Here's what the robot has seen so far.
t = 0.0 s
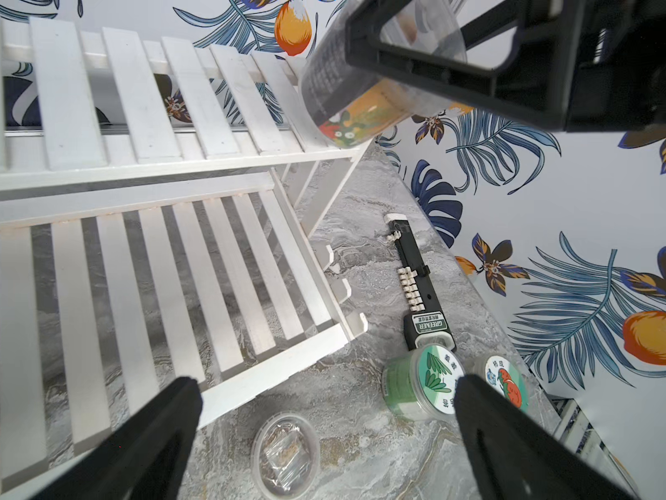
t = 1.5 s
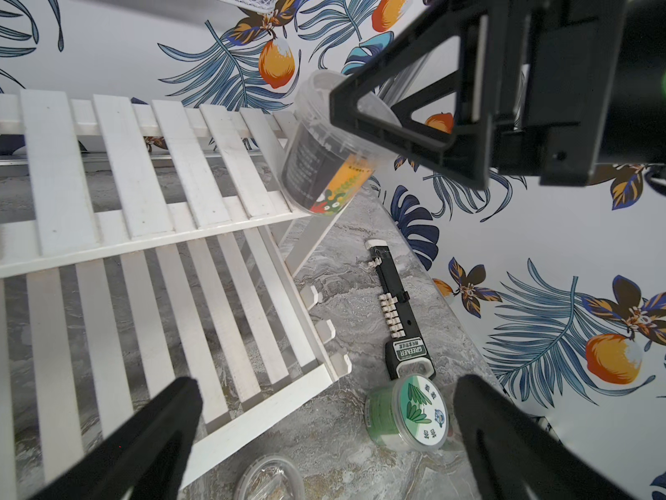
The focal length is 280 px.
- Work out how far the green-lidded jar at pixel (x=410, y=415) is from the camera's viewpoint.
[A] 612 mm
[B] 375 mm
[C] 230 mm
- B
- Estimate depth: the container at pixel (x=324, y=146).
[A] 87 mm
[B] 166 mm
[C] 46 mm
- B
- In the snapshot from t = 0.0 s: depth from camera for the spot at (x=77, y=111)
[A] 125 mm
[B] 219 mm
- A
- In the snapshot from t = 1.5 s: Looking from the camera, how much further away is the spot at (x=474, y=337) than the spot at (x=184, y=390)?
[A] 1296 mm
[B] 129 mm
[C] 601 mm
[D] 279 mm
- C
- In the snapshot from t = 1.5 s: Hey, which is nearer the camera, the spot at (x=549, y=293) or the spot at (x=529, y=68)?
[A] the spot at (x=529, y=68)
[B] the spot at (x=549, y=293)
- A
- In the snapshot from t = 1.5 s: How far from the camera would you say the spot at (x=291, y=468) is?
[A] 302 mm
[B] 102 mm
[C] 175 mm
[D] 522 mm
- A
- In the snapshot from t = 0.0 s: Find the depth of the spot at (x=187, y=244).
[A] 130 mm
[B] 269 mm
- B
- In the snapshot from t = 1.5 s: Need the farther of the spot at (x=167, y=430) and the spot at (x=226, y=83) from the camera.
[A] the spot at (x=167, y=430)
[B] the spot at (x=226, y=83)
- B
